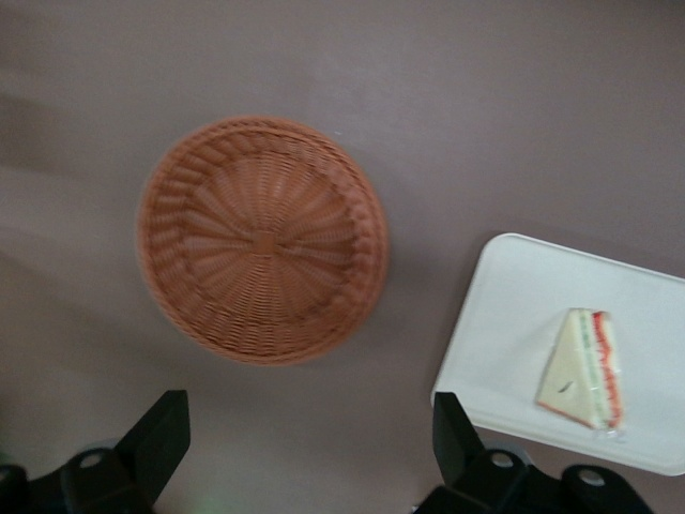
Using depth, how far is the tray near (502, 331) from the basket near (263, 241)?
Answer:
12.9 inches
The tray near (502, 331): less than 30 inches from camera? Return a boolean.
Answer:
true
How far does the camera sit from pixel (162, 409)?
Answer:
5.1 inches
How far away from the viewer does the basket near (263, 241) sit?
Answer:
20.4 inches
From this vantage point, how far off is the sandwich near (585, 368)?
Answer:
20.5 inches
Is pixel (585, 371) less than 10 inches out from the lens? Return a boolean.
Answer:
false
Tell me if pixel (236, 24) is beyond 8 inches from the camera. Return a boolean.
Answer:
true
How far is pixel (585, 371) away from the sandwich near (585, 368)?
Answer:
0.1 inches
